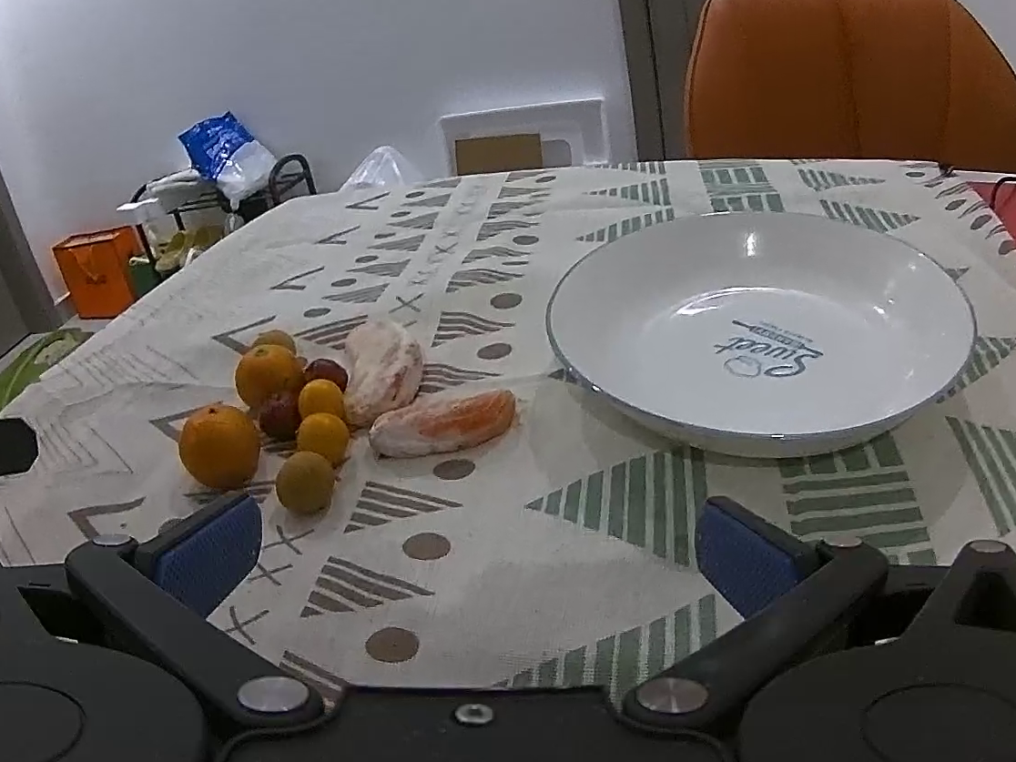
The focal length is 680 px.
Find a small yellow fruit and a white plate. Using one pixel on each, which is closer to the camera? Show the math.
Small yellow fruit: pixel (306, 481), depth ≈ 28.4 cm
White plate: pixel (740, 332), depth ≈ 33.5 cm
Comparison: 28.4 < 33.5
Closer: small yellow fruit
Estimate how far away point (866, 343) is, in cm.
29.9
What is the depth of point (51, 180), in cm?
240.4
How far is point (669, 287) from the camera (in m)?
0.367
